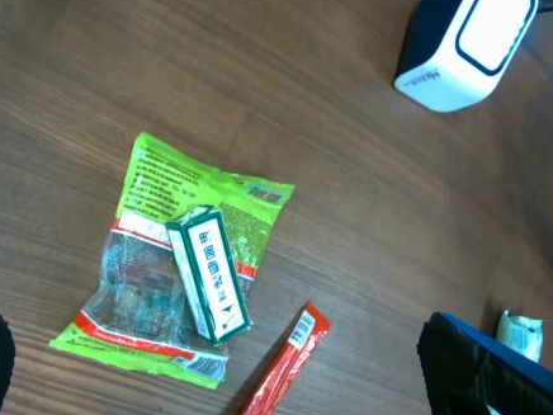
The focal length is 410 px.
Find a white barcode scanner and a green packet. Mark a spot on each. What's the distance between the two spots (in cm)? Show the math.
White barcode scanner: at (476, 10), depth ~ 37.2 cm
Green packet: at (132, 330), depth ~ 28.2 cm
Difference across the image ~ 39.2 cm
Depth difference = 37.2 - 28.2 = 9.0 cm
Total distance = sqrt(difference across the image**2 + depth difference**2) = sqrt(39.2**2 + 9.0**2) = 40.2 cm
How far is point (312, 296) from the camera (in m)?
0.386
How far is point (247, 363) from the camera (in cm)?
35.6
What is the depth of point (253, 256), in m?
0.337
